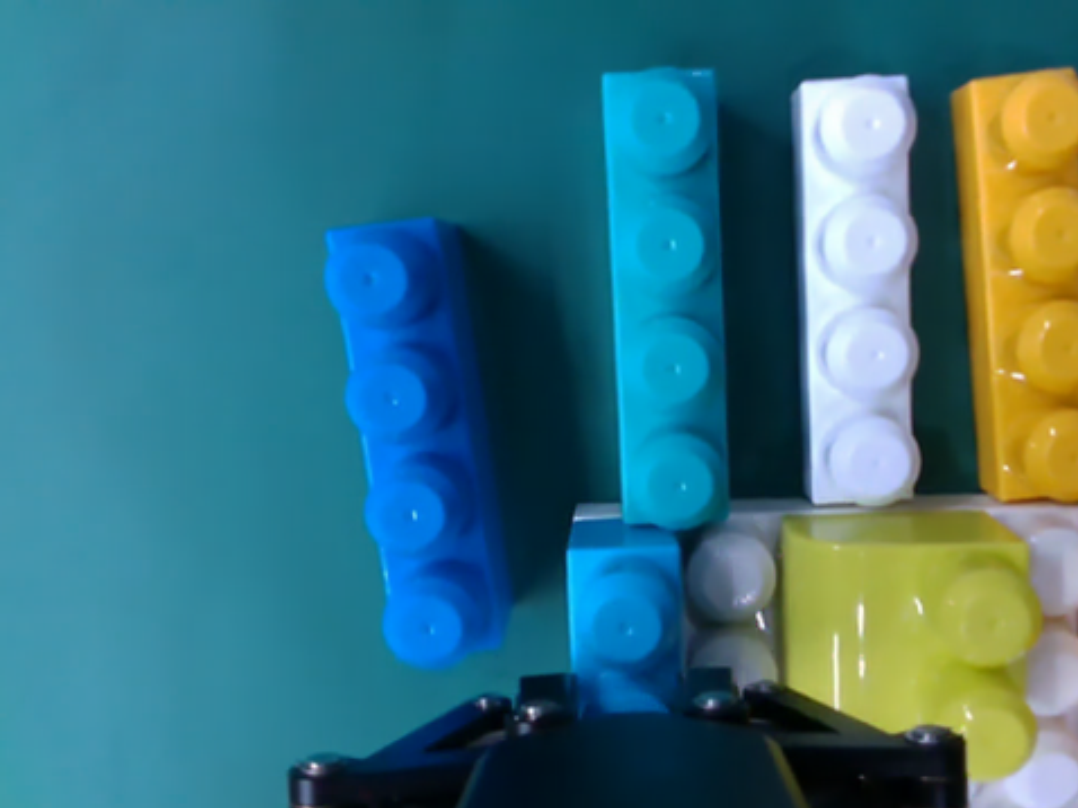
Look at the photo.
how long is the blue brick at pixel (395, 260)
Around 12.0 cm.
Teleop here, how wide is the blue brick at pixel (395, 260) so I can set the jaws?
Around 3.6 cm.
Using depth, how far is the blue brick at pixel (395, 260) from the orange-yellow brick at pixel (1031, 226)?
Around 17.6 cm.
